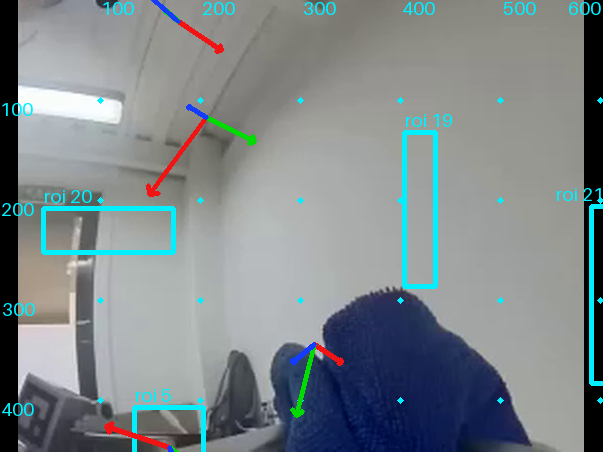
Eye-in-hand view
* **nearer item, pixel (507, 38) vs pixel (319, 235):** Pixel (507, 38)
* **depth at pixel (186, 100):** 1.9 m
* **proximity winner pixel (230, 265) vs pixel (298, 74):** Pixel (298, 74)
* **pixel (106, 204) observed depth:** 2.0 m
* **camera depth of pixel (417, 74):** 0.8 m
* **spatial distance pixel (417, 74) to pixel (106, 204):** 2.0 m
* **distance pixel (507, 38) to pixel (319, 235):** 0.8 m
